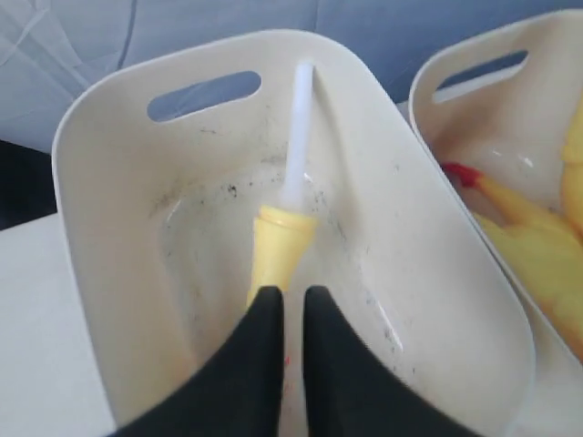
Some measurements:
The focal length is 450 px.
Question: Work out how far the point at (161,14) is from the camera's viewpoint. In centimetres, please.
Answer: Approximately 41.2 cm

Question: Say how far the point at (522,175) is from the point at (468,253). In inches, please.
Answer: Approximately 8.0 in

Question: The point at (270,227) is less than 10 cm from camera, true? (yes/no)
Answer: No

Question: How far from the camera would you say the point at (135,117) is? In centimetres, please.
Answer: Approximately 27.5 cm

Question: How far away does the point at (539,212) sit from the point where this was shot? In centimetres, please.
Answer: Approximately 30.5 cm

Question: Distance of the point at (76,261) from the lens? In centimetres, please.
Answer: Approximately 20.7 cm

